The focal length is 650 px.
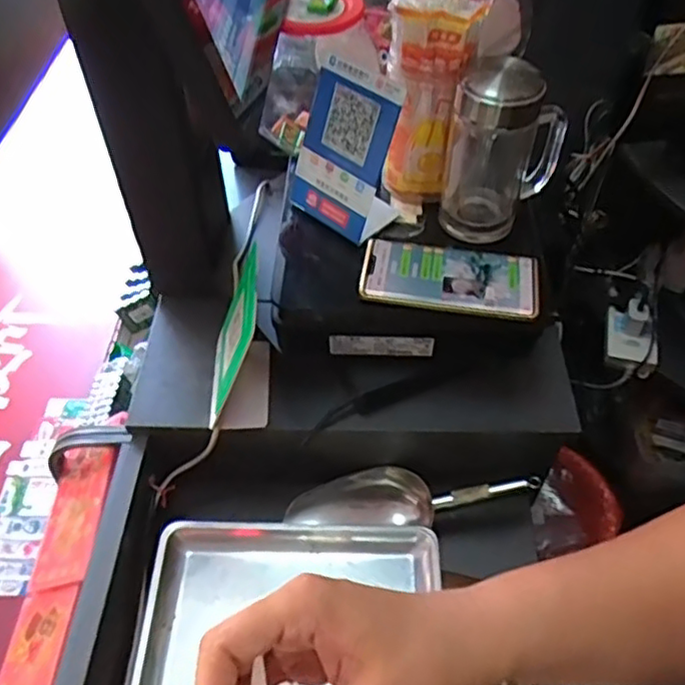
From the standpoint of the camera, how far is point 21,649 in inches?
25.48

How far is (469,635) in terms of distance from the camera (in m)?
0.30

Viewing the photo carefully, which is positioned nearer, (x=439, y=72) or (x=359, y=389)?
(x=439, y=72)

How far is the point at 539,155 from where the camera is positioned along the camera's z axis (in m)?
0.65

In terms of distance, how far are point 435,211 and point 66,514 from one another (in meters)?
0.52

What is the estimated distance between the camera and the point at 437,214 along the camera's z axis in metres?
0.70

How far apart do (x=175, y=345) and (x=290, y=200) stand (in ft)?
0.70

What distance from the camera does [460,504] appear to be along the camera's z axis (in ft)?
2.34

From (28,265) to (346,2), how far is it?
2054 millimetres

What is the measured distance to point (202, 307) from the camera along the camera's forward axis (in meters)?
0.77

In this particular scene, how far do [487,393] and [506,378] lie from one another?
0.03 m

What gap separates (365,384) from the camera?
2.251 ft

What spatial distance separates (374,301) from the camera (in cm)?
60.5

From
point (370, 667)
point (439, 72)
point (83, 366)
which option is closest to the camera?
point (370, 667)

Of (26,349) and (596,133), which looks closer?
(596,133)

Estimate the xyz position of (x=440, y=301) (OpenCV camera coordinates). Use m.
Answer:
(0.089, -0.037, 0.597)

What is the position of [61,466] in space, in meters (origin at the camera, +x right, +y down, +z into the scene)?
(-0.323, 0.142, 0.751)

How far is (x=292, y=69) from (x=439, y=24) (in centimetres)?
29.8

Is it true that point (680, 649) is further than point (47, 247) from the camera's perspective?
No

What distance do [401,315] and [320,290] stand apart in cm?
8.0

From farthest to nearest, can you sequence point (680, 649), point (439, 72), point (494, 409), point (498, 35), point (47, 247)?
point (47, 247)
point (498, 35)
point (494, 409)
point (439, 72)
point (680, 649)

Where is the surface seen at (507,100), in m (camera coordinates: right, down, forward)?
(0.137, -0.201, 0.543)

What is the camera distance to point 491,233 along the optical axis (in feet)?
2.20
